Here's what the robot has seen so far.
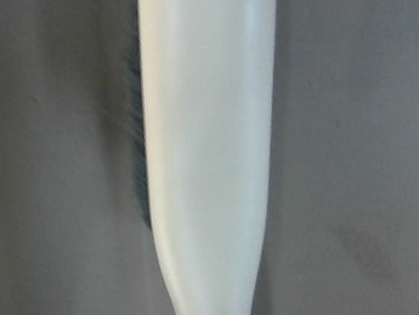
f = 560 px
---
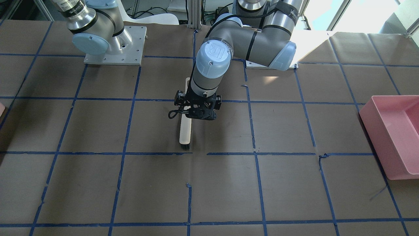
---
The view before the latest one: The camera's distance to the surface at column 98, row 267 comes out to 23.2 centimetres.
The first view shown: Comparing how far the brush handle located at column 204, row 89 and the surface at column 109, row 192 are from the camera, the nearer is the brush handle located at column 204, row 89.
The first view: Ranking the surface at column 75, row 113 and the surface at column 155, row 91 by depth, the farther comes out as the surface at column 75, row 113.
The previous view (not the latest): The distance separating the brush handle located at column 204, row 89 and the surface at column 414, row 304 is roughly 18.0 centimetres.
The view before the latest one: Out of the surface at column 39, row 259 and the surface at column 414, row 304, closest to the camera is the surface at column 39, row 259.
